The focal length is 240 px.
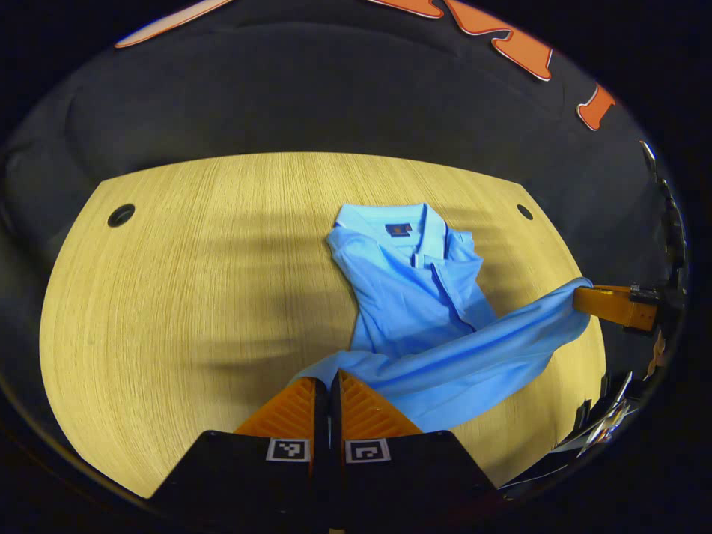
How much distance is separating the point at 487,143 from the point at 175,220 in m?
0.633

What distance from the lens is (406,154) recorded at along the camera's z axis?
1.465 feet

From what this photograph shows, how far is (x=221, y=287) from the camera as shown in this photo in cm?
22.8

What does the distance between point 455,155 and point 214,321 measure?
57.9 centimetres

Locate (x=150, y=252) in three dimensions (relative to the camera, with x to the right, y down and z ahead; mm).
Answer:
(-266, -25, 228)

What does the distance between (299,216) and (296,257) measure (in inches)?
2.99

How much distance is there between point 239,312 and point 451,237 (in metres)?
0.282

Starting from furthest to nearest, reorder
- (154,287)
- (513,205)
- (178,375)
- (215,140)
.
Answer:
1. (513,205)
2. (215,140)
3. (154,287)
4. (178,375)

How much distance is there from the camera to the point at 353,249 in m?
0.258

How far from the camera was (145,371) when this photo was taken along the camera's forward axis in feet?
0.488

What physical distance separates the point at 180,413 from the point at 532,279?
531 mm

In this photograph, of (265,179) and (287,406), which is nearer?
(287,406)

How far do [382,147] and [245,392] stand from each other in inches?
19.38

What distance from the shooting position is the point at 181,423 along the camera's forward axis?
0.130 meters

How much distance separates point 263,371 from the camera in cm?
18.9

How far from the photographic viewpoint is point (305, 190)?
0.343 meters

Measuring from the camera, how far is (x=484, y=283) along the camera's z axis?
303mm

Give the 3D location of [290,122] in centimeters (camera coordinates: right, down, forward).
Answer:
(-10.0, -27.6, 32.1)

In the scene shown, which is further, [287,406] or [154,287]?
[154,287]

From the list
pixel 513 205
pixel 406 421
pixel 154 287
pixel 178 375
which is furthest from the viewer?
pixel 513 205

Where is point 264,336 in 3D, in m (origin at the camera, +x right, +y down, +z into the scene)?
(-0.087, 0.076, 0.209)

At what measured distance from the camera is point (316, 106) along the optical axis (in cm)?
30.1

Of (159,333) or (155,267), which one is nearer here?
(159,333)
